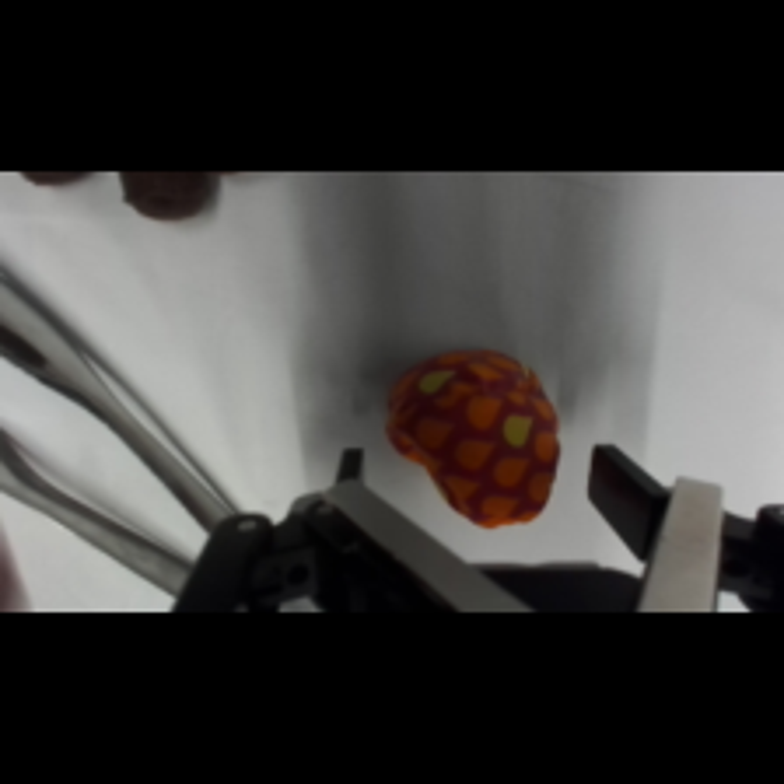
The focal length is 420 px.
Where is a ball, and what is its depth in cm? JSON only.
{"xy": [477, 439], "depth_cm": 13.5}
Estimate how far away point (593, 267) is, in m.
0.167
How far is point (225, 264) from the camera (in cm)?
16.3
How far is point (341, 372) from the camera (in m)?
0.176
